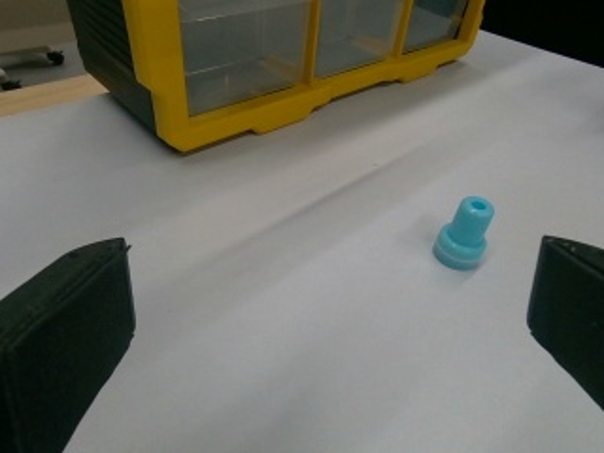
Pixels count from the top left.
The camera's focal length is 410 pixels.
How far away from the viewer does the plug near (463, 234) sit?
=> 0.222m
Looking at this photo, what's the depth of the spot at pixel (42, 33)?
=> 1.106m
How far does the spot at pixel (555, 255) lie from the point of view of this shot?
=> 0.082m
